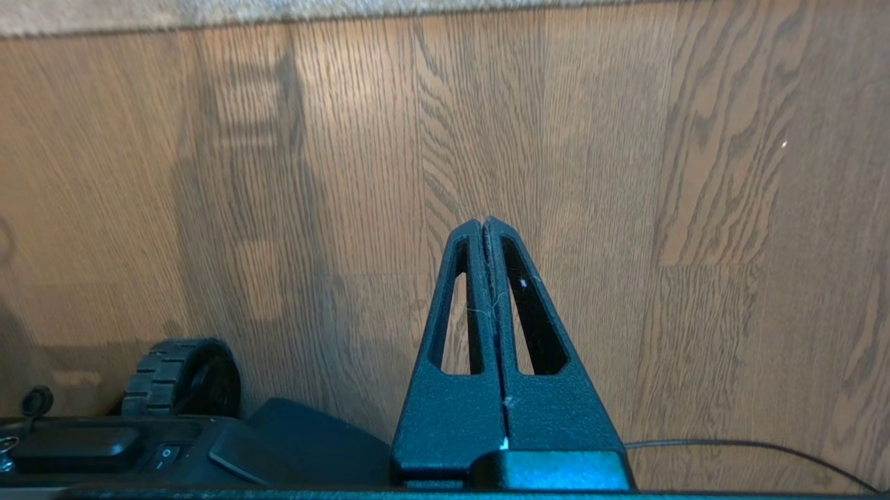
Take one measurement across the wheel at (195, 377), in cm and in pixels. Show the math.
Physical size ~ 11.4 cm
Edges: (132, 376), (239, 378)
Apparent size = sqrt((239 - 132)**2 + (378 - 376)**2) = 107 px
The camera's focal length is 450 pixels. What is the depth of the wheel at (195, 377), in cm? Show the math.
Distance = focal length * physical size / apparent size = 450 * 11.4 / 107 = 47.9 cm
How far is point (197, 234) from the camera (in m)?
0.52
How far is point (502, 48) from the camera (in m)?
0.44
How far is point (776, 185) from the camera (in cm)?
46.9
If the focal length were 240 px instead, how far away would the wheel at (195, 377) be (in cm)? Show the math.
Distance = focal length * physical size / apparent size = 240 * 11.4 / 107 = 25.6 cm
